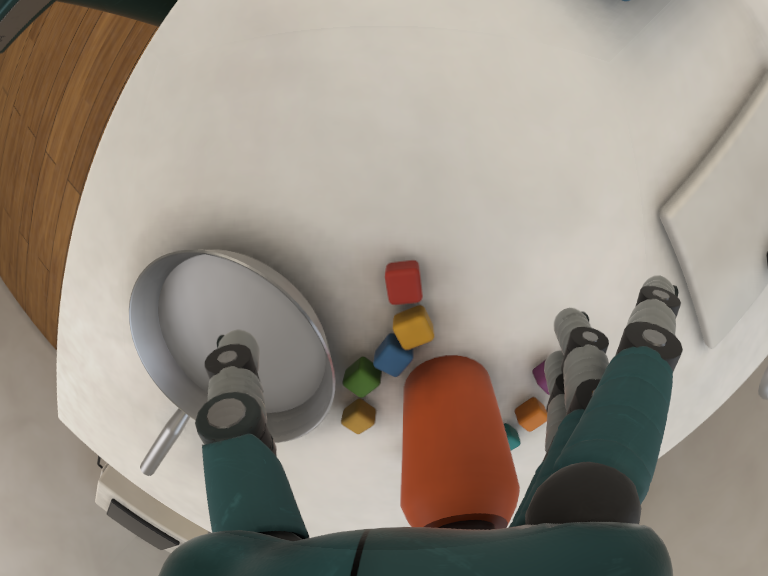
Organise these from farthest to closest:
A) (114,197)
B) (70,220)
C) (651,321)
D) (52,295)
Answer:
(52,295)
(70,220)
(114,197)
(651,321)

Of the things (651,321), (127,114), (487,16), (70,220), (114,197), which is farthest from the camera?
(70,220)

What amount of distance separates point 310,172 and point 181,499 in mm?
638

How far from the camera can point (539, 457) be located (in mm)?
331

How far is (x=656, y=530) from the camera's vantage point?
29.26 inches

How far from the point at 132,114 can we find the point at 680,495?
1.78 metres

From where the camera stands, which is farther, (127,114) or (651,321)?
(127,114)

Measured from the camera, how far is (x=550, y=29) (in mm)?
159

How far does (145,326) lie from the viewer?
0.26m

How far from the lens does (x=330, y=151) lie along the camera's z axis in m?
0.21

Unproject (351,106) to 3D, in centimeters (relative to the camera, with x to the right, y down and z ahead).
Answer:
(-2.1, -11.8, 19.5)

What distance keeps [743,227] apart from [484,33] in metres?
0.30

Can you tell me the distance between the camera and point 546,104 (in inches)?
7.23

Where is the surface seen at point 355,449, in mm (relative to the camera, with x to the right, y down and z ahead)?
(-31, 176, 334)

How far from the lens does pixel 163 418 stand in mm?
349

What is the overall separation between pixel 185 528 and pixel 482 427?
5.134 feet

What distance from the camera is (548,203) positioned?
0.21 m

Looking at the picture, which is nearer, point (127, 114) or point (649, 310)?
point (649, 310)

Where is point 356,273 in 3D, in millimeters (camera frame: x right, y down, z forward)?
(-20, -11, 246)

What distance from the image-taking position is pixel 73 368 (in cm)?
33.7

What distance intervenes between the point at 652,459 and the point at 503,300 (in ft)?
0.71

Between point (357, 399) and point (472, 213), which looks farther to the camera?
point (357, 399)

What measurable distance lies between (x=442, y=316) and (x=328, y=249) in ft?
0.33
